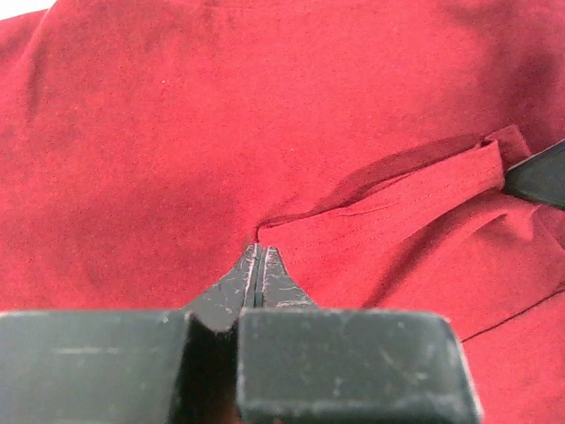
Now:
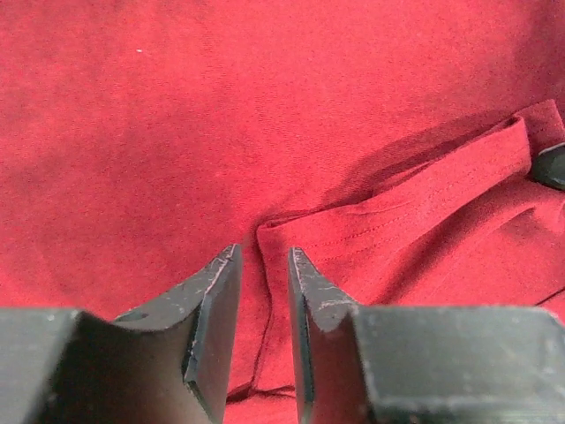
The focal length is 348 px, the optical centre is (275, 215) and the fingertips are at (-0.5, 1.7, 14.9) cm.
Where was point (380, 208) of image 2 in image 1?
[366, 209]
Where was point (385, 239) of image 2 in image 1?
[371, 237]
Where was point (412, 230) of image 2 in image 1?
[396, 229]
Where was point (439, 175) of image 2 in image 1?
[419, 184]
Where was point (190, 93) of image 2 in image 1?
[203, 114]
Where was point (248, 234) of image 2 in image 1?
[250, 234]
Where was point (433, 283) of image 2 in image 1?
[418, 280]
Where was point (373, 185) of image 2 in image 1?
[362, 193]
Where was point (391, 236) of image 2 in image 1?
[376, 234]
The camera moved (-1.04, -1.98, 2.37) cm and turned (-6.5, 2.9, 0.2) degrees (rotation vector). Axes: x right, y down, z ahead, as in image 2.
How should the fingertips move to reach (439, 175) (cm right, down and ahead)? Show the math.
In image 1: (419, 184)
Lens distortion: small
Corrected for the turn = (419, 184) rotated by (6.5, -2.9, -0.2) degrees = (401, 144)
Shift in x = 401 - 439 = -38 px
Pixels from centre = 401 - 275 = 126 px
Depth = (focal length · move right - pixels from centre · move ahead) / shift = (348 · (-1.04) - 126 · 2.37) / (-38) = (-361.92 - 298.62) / (-38) = -660.54 / (-38) = 17.4 cm
Right of the camera = (x - centre x) · depth / focal length = (439 - 275) · 17.4 / 348 = 8.2 cm
Down from the camera = (y - centre y) · depth / focal length = (175 - 215) · 17.4 / 348 = -2.0 cm
From the fingertips = (right, down, depth) - fingertips = (8.2, -2.0, 17.4) - (-0.5, 1.7, 14.9) = (8.7, -3.7, 2.5) cm
Between the fingers? no
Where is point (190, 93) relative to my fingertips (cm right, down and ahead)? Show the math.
In image 1: (203, 114)
Lens distortion: small
Corrected for the turn = (203, 114) rotated by (6.5, -2.9, -0.2) degrees = (181, 68)
Shift in y = 68 - 93 = -25 px
Pixels from centre = 68 - 215 = -147 px
Depth = (focal length · move down - pixels from centre · move ahead) / shift = (348 · (-1.98) - (-147) · 2.37) / (-25) = (-689.04 - (-348.39)) / (-25) = -340.65 / (-25) = 13.6 cm
Right of the camera = (x - centre x) · depth / focal length = (190 - 275) · 13.6 / 348 = -3.3 cm
Down from the camera = (y - centre y) · depth / focal length = (93 - 215) · 13.6 / 348 = -4.8 cm
From the fingertips = (right, down, depth) - fingertips = (-3.3, -4.8, 13.6) - (-0.5, 1.7, 14.9) = (-2.8, -6.5, -1.3) cm
Between the fingers? no
